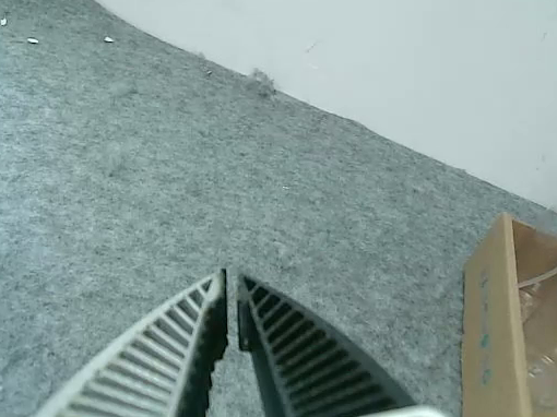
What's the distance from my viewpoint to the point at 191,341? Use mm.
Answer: 104 millimetres.
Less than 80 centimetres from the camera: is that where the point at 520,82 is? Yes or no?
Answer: Yes.
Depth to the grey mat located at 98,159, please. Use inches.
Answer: 15.4 inches.
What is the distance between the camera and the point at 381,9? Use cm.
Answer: 48.0 centimetres.
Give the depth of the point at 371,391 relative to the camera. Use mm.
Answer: 88 millimetres.
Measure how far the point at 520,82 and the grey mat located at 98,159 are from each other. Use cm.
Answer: 38.6 centimetres.
